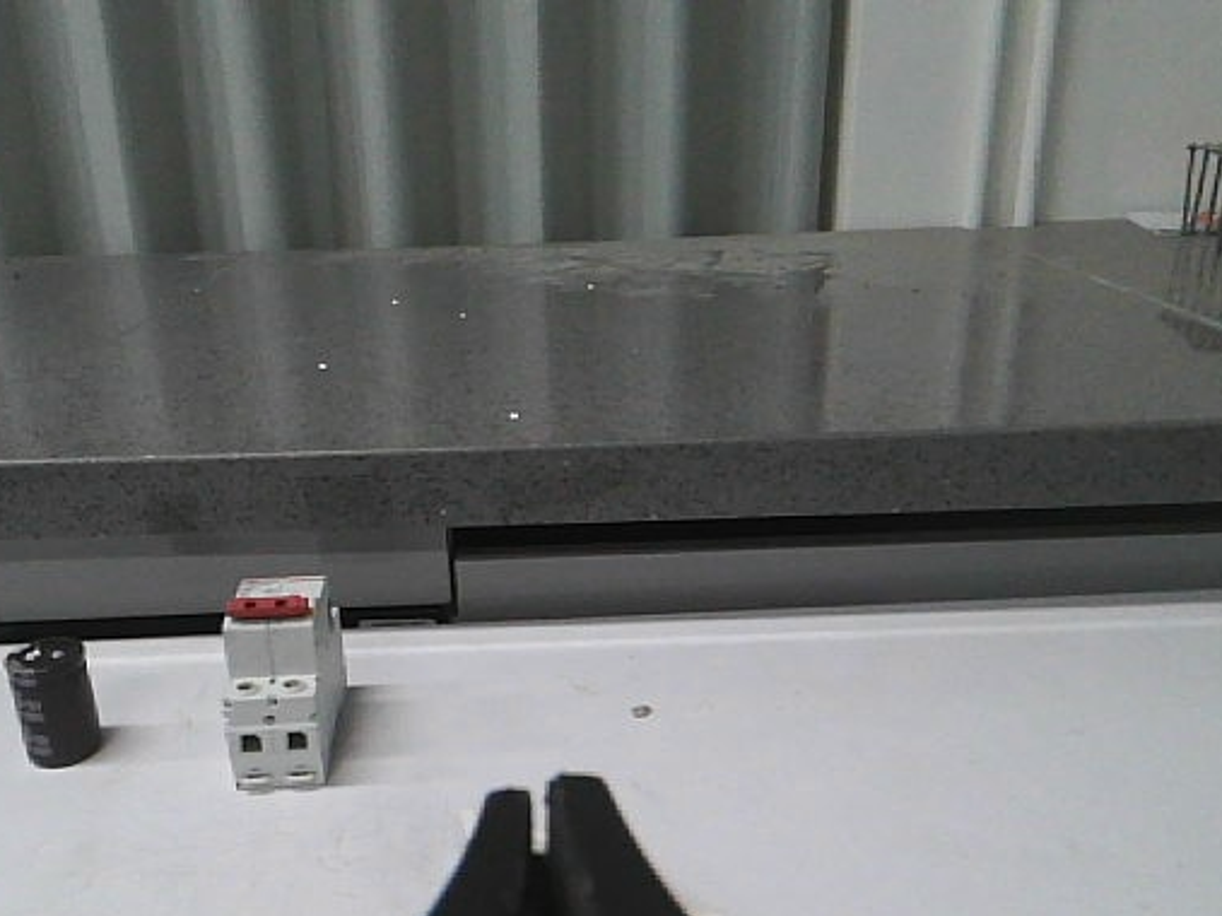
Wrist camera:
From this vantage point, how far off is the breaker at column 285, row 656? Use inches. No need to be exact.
about 18 inches
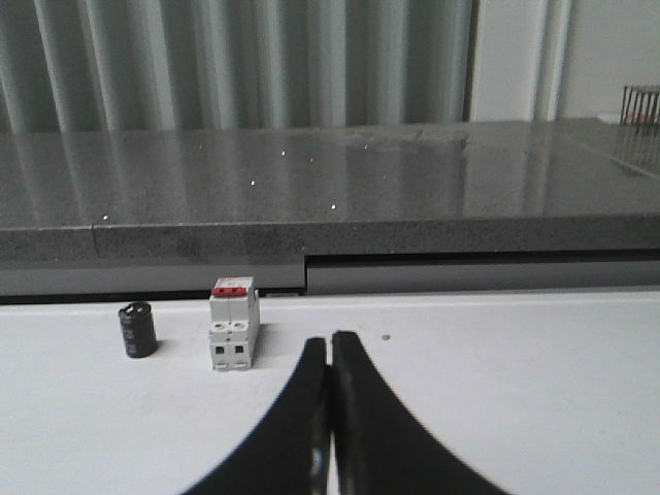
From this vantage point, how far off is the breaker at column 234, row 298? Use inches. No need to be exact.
about 18 inches
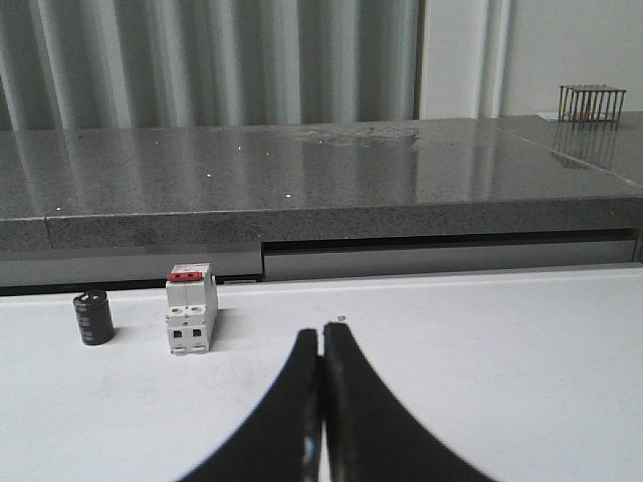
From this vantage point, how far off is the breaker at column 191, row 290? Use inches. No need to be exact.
about 18 inches
